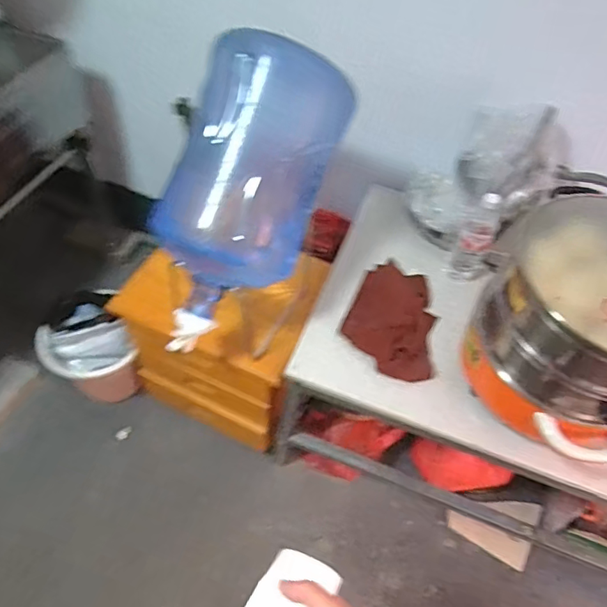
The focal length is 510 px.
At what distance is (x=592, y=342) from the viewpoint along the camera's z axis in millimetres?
709

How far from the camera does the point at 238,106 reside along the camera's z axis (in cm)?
80.0

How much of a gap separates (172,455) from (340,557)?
0.52 meters

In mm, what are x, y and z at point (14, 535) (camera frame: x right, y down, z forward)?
(-741, 593, 1310)

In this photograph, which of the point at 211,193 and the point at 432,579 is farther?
the point at 432,579

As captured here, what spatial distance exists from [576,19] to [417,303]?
0.93 meters

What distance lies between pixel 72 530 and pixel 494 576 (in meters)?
1.10

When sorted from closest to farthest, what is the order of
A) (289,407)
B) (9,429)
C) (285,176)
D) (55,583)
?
(285,176) < (289,407) < (55,583) < (9,429)

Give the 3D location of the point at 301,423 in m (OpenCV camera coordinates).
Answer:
(-0.004, 0.314, 1.333)

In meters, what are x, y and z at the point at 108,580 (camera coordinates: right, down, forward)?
(-0.474, 0.672, 1.241)

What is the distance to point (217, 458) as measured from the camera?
1.39 metres

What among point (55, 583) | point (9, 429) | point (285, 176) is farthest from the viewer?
point (9, 429)

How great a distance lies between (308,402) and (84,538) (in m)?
0.67

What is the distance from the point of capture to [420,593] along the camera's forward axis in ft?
4.27

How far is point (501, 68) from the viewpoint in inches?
57.38

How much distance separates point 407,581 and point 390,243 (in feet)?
2.84

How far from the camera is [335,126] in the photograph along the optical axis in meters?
0.85

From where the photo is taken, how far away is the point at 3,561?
50.26 inches

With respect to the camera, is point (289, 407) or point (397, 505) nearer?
point (289, 407)

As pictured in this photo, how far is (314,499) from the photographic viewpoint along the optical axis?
4.471 ft

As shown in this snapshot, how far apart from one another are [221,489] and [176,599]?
0.27 meters

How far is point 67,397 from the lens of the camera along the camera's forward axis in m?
1.50

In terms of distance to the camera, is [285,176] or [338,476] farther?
[338,476]
